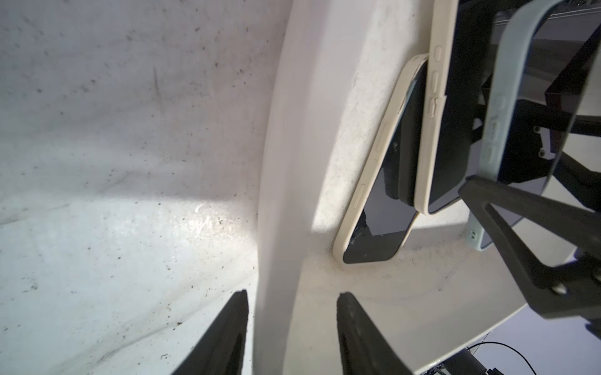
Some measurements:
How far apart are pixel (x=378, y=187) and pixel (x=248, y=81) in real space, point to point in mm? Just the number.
118
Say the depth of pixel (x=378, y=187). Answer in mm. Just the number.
165
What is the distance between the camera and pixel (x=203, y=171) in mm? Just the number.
113
